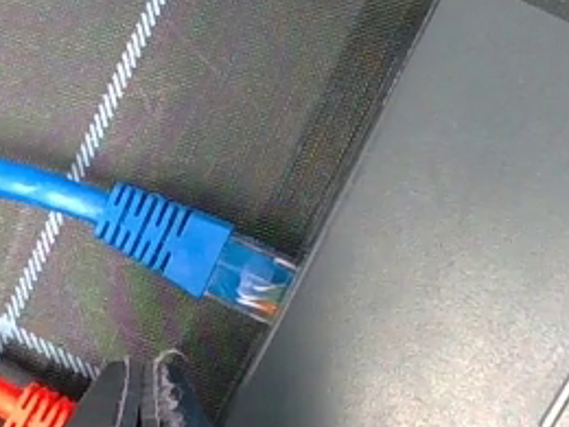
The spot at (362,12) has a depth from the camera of 6.2 inches.
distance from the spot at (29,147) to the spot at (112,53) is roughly 0.9 inches
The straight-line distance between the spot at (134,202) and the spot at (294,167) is 1.2 inches.
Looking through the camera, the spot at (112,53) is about 6.2 inches away.
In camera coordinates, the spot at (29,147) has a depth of 6.3 inches.
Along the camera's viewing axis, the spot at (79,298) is 6.3 inches out.
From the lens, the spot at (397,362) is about 5.4 inches away.
